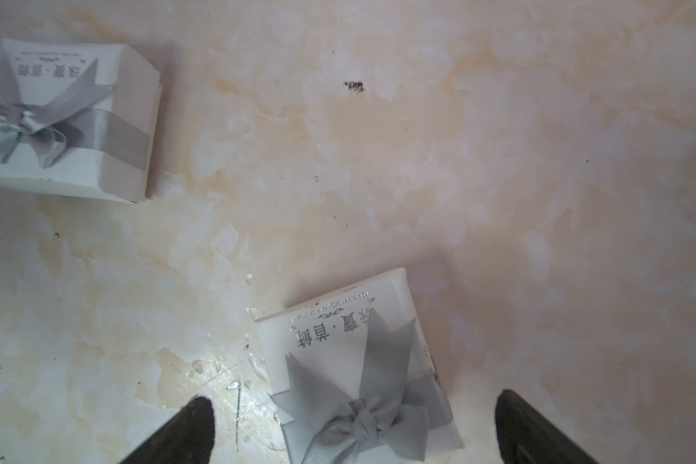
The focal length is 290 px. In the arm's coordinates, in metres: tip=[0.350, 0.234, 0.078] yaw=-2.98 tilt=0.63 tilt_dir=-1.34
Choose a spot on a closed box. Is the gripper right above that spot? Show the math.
Closed box: pixel (340, 351)
Spot straight below the gripper: (359, 382)
Gap right in the picture: about -0.009 m
Gap up in the picture: about 0.013 m
Picture right, in the arm's axes = (cos(yaw), sin(yaw)) = (cos(-2.98), sin(-2.98)) = (-0.987, -0.161)
Picture up, in the arm's axes = (-sin(yaw), cos(yaw)) = (0.161, -0.987)
Move = gap right * picture right + gap up * picture up = -0.009 * (-0.987, -0.161) + 0.013 * (0.161, -0.987) = (0.011, -0.011) m
Target = tip + move = (0.350, 0.234) + (0.011, -0.011) = (0.361, 0.223) m
Distance to move = sqrt(0.011^2 + (-0.011)^2) = 0.016 m
Lined up (within 0.02 m)? 0.016 < 0.02, so yes
